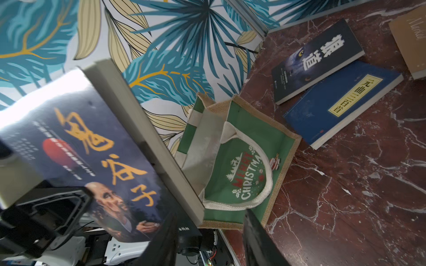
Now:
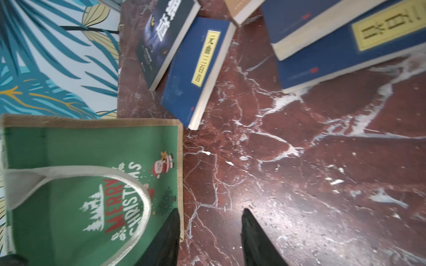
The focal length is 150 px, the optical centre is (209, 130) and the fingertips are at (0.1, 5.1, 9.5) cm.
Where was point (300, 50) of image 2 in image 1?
out of view
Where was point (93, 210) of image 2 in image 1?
[233, 166]
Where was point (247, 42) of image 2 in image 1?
[414, 95]
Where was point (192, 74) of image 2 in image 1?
[332, 104]
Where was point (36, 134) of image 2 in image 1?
[237, 109]
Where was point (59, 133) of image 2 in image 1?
[243, 113]
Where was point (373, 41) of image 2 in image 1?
out of view
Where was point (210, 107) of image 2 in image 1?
[339, 136]
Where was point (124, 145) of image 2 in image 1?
[262, 135]
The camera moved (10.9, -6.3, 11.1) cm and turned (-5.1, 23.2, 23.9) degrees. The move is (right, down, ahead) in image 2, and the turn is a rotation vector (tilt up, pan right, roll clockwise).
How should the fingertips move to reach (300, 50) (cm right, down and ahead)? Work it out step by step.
In image 1: out of view, so can't triangulate
Estimated depth ≈ 18.7 cm
Right of the camera ≈ 11.5 cm
Down from the camera ≈ -9.3 cm
Offset = (right, down, depth) - fingertips = (11.5, -9.3, 18.7) - (0.1, 5.1, 9.5) = (11.4, -14.4, 9.2) cm
If I closed now, would that point be between the fingertips? no
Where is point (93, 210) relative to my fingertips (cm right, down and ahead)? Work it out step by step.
In image 1: (233, 166)
Lens distortion: small
Without the rotation = (233, 166) rotated by (5.1, -23.2, -23.9) degrees = (183, 152)
Shift in x = 183 - 93 = 90 px
Pixels from centre = 183 - 209 = -26 px
Depth = (focal length * move right - pixels from centre * move ahead) / shift = (150 * 10.9 - (-26) * 11.1) / 90 = (1635 - (-288.6)) / 90 = 1923.6 / 90 = 21.4 cm
Right of the camera ≈ -16.5 cm
Down from the camera ≈ 10.7 cm
Offset = (right, down, depth) - fingertips = (-16.5, 10.7, 21.4) - (0.1, 5.1, 9.5) = (-16.6, 5.6, 11.9) cm
If I closed now, would that point be between the fingertips? no
